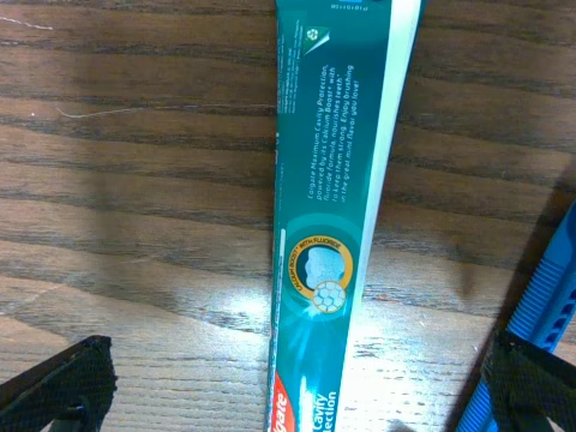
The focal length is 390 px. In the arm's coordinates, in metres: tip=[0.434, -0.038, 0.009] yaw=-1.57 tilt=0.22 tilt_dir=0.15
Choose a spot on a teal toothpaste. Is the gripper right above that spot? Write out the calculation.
Teal toothpaste: pixel (345, 37)
Going straight down, the gripper lands at: (288, 354)
Gap right in the image ≈ 0.011 m
Gap up in the image ≈ 0.073 m
Image right, in the arm's axes = (cos(yaw), sin(yaw)) = (cos(-1.57), sin(-1.57)) = (0.001, -1.000)
Image up, in the arm's axes = (-sin(yaw), cos(yaw)) = (1.000, 0.001)
Move = gap right × image right + gap up × image up = 0.011 × (0.001, -1.000) + 0.073 × (1.000, 0.001) = (0.073, -0.011) m
Target = tip + move = (0.434, -0.038) + (0.073, -0.011) = (0.507, -0.049) m
Length of the move = √(0.073² + (-0.011)²) = 0.074 m
Lined up (within 0.02 m)? 0.074 ≥ 0.02, so no
